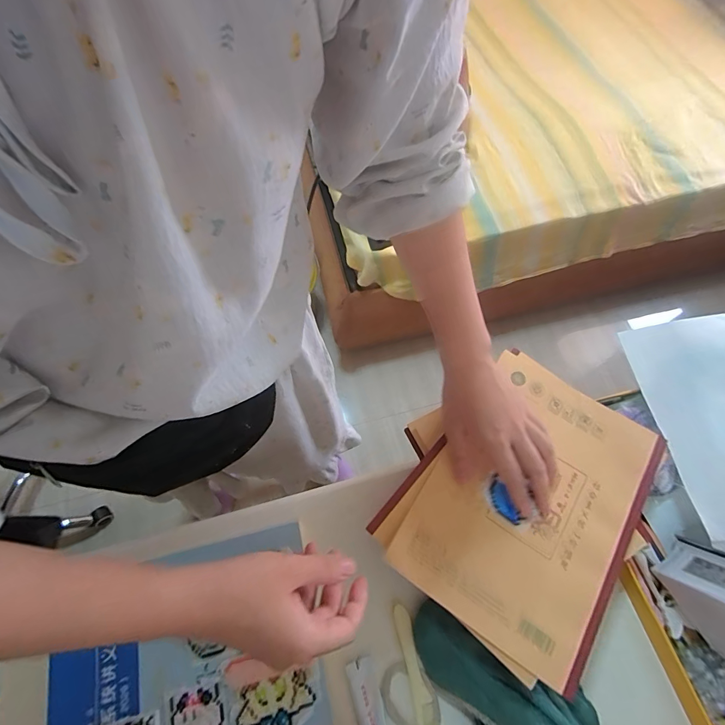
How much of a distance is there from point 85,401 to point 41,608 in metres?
0.127

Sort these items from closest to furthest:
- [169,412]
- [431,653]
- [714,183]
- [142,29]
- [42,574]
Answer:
[142,29]
[42,574]
[169,412]
[431,653]
[714,183]

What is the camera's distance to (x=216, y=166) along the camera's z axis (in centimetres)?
18.4

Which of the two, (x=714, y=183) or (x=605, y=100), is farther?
(x=605, y=100)

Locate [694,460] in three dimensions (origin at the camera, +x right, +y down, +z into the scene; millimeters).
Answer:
(349, 103, 412)

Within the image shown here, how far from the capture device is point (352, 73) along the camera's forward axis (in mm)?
226

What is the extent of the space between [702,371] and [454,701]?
0.448 m

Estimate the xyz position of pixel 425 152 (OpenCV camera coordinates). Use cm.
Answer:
(4.9, -16.4, 30.5)

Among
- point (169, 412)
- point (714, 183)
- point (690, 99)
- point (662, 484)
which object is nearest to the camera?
point (169, 412)

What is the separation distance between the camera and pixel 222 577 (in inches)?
9.98

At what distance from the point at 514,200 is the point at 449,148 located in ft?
2.838

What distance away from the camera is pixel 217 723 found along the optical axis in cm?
35.5

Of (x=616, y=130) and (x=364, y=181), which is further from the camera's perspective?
(x=616, y=130)

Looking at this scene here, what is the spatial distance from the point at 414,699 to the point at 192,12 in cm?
52.4

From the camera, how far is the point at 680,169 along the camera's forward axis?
3.711 ft

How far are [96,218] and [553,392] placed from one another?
1.419 feet

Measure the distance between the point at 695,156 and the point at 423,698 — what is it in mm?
1555

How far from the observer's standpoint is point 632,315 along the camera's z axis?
160.4 centimetres

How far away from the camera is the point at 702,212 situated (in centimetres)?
121.4

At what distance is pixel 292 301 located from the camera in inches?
14.13

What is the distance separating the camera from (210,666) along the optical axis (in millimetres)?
371

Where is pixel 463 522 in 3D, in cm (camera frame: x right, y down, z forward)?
(9.8, 15.5, 37.8)

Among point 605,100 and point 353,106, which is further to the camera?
point 605,100
